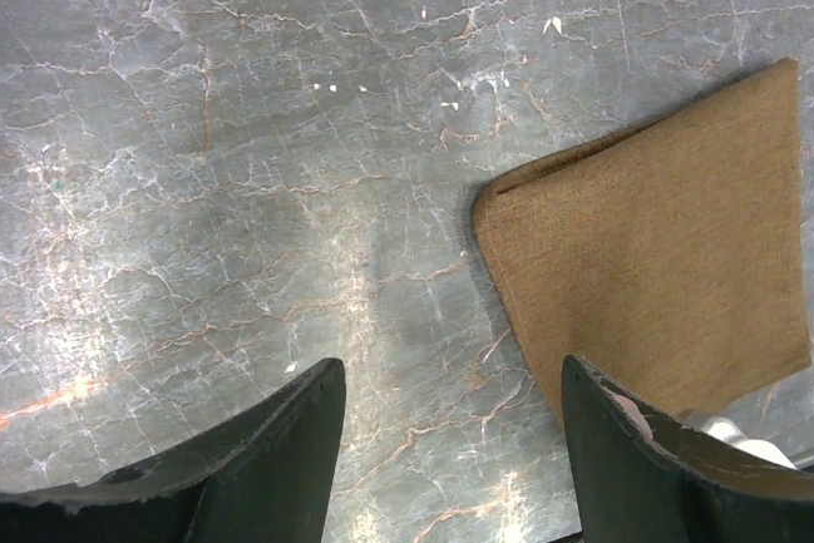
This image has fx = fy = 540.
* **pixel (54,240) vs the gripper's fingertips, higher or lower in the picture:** higher
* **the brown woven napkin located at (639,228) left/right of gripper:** right
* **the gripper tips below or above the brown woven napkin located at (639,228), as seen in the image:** below
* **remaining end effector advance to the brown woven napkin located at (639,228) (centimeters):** 16.5
